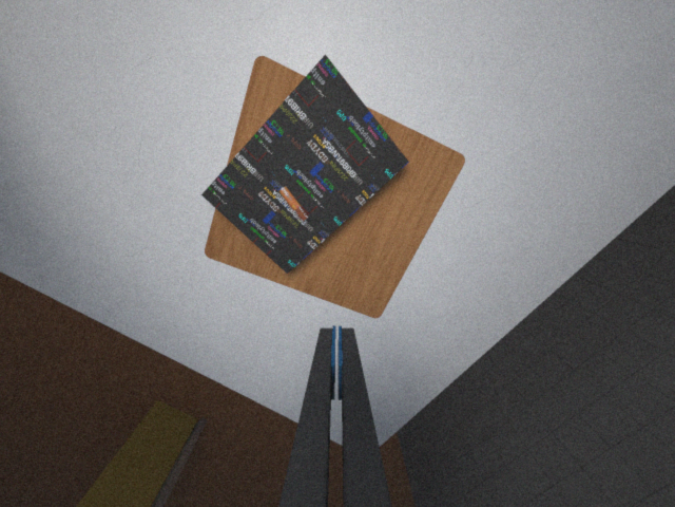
Q: which one closer to camera, the battery @ <293, 204> or point <135, 426>?
A: The battery @ <293, 204>
Q: which one closer to camera, point <339, 306> or the book @ <308, 162>?
A: The book @ <308, 162>
Q: which one closer to camera, point <555, 438> or point <659, 82>?
A: Point <659, 82>
Q: Camera distance of point <542, 256>? A rough figure will do.
A: 34cm
